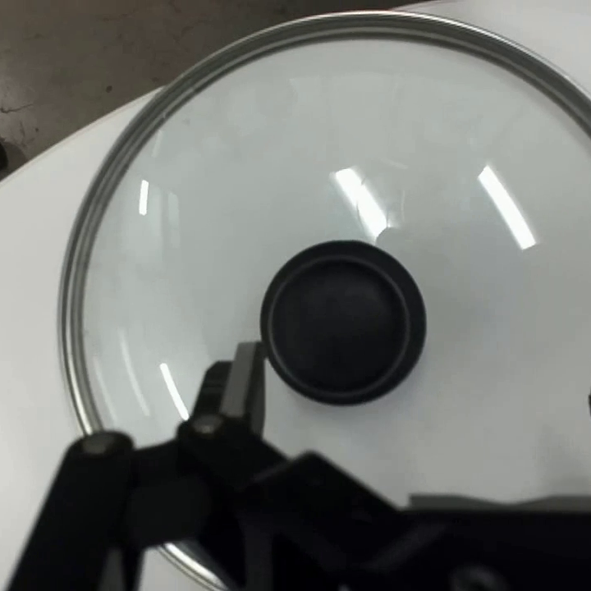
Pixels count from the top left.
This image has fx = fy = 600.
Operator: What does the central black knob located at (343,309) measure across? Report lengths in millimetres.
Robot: 58 mm
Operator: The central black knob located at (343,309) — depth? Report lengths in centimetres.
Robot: 21.1 cm
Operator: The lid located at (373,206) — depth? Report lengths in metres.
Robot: 0.248 m
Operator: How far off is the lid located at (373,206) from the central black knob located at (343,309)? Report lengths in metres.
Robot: 0.058 m
